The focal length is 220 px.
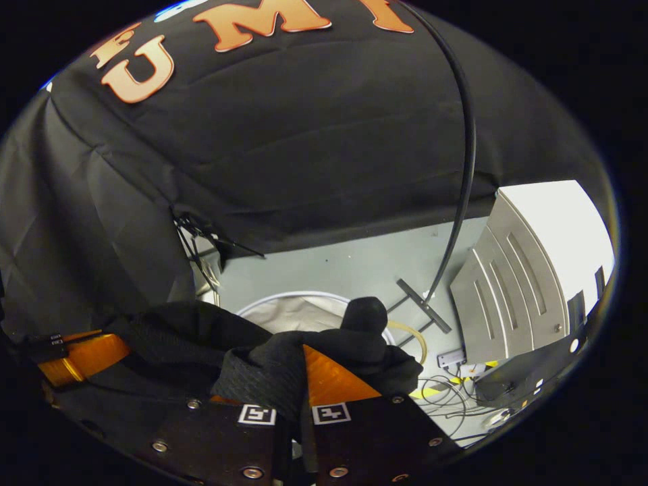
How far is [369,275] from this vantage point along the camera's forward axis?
1067 mm

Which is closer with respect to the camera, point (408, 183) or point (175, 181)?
point (175, 181)

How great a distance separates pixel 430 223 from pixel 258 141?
0.991 m

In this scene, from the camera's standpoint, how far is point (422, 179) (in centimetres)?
87.7

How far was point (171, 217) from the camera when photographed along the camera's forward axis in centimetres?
85.9

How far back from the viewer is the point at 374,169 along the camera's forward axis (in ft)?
2.722

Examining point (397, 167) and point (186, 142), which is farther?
point (397, 167)

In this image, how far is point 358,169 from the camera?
0.828 metres

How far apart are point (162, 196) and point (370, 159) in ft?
3.040

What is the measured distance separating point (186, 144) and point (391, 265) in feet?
3.665

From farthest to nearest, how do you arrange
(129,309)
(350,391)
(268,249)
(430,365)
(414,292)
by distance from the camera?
(268,249) → (414,292) → (430,365) → (129,309) → (350,391)

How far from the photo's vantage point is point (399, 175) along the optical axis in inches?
33.93

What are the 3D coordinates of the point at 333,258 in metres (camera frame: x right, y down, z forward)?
(0.050, 0.096, 1.149)

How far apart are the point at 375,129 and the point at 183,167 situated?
77.1cm

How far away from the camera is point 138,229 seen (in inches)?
26.50

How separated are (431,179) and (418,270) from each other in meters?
0.509

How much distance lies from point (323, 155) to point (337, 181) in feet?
0.493

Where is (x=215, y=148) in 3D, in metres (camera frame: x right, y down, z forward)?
(-0.390, -0.410, 0.659)

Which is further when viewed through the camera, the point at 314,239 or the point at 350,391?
the point at 314,239

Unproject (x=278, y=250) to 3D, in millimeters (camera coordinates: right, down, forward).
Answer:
(-261, 51, 1213)

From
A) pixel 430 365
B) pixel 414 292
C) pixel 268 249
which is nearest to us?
pixel 430 365

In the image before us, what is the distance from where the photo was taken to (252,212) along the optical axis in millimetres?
968

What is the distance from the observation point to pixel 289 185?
2.841ft
